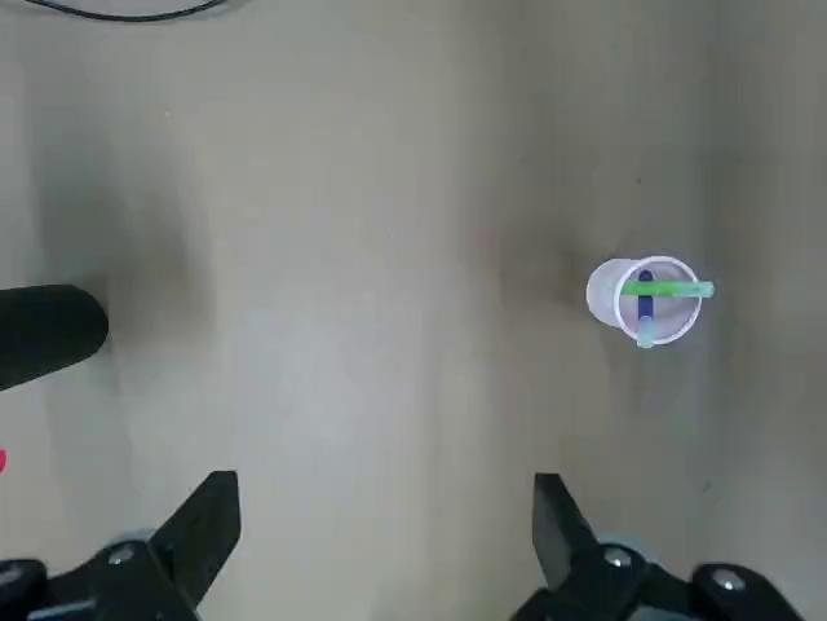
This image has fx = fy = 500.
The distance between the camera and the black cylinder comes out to 48.1 cm.
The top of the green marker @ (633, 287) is 11.5 cm above the table.
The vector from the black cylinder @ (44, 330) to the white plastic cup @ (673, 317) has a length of 63.6 cm.
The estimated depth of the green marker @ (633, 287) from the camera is 54.0 cm.
